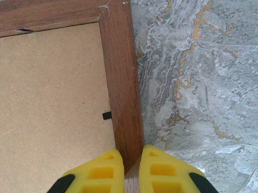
Ignoring sideways offset, the backing board at (52,100) is ahead of the fingertips along the gripper's pointing direction by 2.2 centimetres.
In the plane perpendicular to the gripper's axis, the tool must move to align with the backing board at (52,100) by 5.1 centimetres to the left and 2.6 centimetres up.
